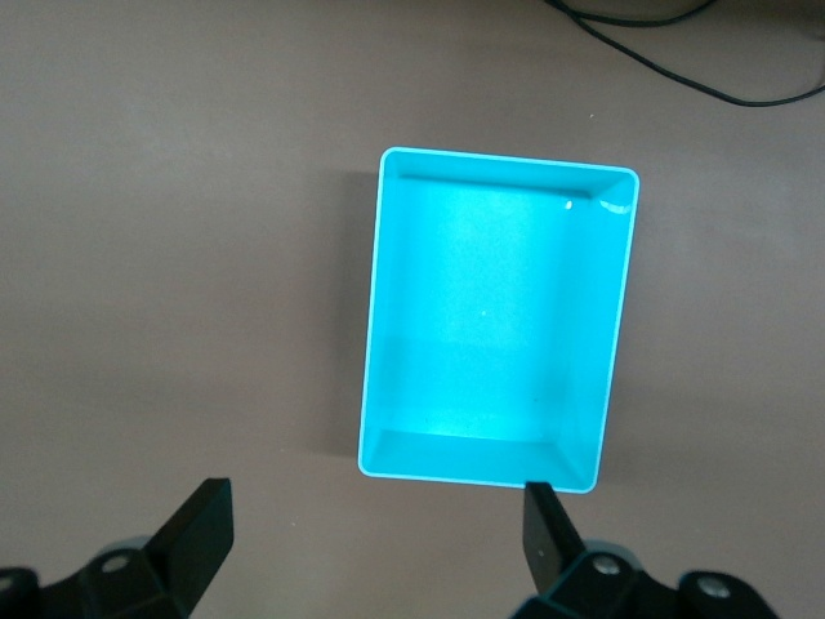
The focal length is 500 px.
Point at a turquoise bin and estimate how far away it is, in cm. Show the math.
Position in the image: (607, 324)
Edge pixels: (482, 483), (511, 157)
Span in pixels = √((511 - 482)² + (483 - 157)²) = 327 px
True span ≈ 31.6 cm
Depth = focal length × true span / span in pixels = 500 × 31.6 / 327 = 48.3 cm
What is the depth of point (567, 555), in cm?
11.3
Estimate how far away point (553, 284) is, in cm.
57.0
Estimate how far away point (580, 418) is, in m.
0.51
